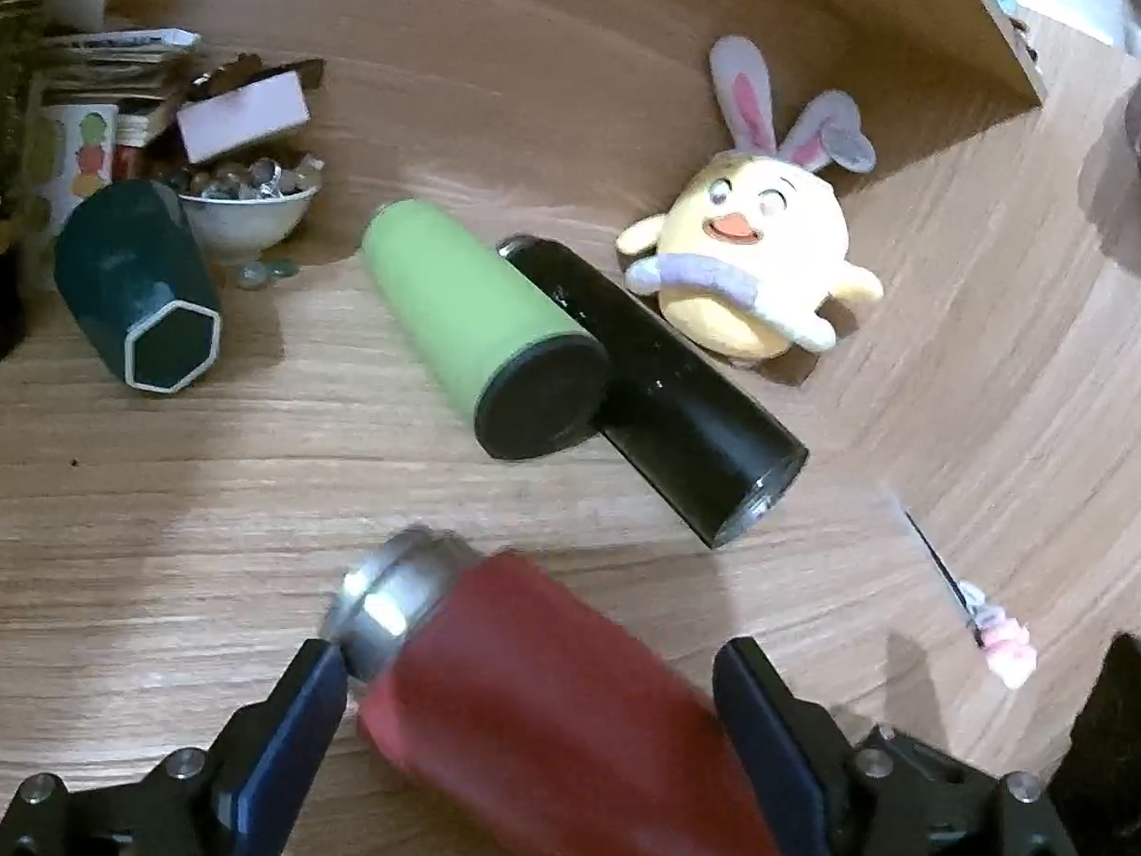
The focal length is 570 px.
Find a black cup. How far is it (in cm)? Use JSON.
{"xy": [664, 388], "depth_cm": 24.9}
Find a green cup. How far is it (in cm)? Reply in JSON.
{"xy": [478, 314], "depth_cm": 23.0}
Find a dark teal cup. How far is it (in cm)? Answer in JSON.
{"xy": [139, 295], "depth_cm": 16.7}
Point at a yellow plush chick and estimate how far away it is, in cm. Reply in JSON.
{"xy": [757, 267], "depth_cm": 36.9}
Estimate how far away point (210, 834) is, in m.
0.061
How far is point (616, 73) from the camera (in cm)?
35.6
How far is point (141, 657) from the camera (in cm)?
13.2
